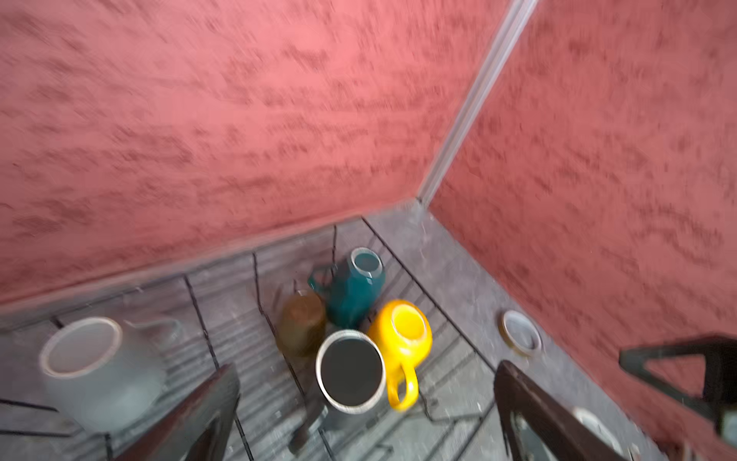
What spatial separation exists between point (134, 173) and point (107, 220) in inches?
3.23

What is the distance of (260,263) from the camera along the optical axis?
19.37 inches

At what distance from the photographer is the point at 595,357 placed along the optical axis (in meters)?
0.578

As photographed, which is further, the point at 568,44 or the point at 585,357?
the point at 585,357

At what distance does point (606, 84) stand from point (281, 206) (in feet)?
2.128

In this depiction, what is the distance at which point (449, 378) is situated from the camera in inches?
17.64

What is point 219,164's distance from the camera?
15.59 inches

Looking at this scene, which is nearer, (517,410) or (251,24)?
(517,410)

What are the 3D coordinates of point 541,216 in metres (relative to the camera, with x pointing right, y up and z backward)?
(0.410, 0.028, -0.603)

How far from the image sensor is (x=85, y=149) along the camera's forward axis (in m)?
0.295

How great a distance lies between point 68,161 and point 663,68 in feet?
2.782

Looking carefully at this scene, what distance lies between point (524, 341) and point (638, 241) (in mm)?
275

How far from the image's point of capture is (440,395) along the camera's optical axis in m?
0.426

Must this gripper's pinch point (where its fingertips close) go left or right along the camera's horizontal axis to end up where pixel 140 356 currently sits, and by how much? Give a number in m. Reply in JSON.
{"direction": "left", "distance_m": 0.230}

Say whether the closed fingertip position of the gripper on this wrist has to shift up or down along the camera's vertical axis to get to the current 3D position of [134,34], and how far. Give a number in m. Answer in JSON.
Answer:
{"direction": "up", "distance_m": 0.232}

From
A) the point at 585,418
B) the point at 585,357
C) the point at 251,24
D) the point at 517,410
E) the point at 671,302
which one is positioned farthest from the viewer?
the point at 585,357

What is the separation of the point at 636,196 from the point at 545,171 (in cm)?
15.5

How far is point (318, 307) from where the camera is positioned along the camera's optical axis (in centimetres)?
34.9

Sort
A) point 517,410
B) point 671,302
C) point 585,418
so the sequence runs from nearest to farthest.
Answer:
point 517,410
point 585,418
point 671,302

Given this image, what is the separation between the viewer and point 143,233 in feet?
1.315

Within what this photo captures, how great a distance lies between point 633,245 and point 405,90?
518 millimetres

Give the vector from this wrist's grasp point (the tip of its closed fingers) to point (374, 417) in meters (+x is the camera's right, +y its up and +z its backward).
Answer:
(0.014, -0.204, -0.281)

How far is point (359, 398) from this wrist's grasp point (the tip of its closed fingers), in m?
0.215

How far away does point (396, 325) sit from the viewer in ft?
1.122

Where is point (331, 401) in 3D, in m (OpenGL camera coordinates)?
(-0.035, -0.164, -0.264)

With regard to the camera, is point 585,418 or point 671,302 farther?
point 671,302

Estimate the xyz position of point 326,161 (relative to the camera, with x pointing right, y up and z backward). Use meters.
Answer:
(-0.077, 0.126, -0.516)
